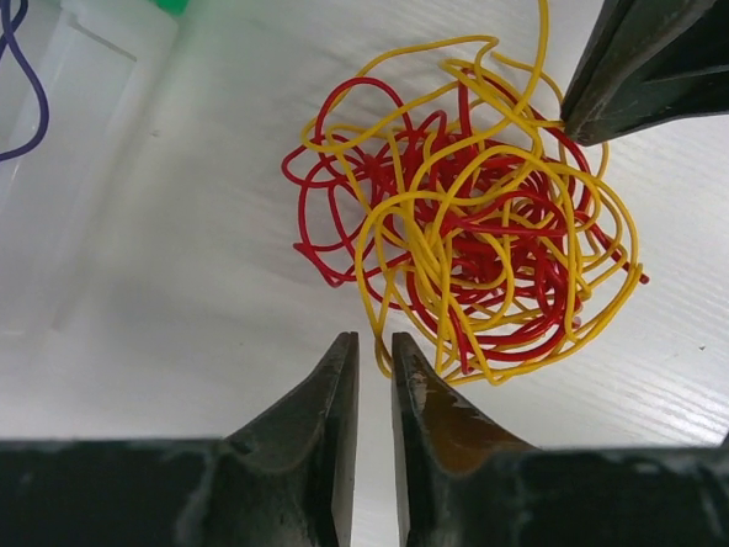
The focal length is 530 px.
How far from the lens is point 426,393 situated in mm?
98

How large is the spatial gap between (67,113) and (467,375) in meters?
0.147

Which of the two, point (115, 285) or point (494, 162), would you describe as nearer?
point (494, 162)

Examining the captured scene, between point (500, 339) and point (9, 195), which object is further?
point (500, 339)

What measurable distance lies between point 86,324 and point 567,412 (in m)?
0.194

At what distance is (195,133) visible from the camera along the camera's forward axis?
0.188 meters

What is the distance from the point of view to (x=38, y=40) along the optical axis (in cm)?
17.7

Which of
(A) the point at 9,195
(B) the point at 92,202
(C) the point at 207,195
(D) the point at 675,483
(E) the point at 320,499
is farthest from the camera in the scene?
(C) the point at 207,195

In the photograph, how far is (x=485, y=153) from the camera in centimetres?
15.4

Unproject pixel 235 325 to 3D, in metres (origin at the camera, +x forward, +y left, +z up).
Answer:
(0.203, 0.049, -0.020)

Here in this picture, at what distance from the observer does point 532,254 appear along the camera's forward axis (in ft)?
0.545

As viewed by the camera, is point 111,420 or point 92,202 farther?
point 111,420

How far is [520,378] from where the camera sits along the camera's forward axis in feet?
0.714

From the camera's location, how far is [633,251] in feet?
0.616

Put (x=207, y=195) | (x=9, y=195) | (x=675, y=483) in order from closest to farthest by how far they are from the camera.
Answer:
1. (x=675, y=483)
2. (x=9, y=195)
3. (x=207, y=195)

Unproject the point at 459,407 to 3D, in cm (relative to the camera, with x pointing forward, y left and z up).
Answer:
(9.1, -1.7, -2.3)

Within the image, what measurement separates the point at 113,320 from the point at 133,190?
0.049 m

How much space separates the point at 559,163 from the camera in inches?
7.06

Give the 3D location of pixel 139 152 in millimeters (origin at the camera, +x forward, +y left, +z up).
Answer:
(188, 79, 42)

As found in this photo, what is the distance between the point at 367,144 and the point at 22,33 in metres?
0.118

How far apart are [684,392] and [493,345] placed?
0.113 meters

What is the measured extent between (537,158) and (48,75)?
0.452ft

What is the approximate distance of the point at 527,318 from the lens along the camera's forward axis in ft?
0.563
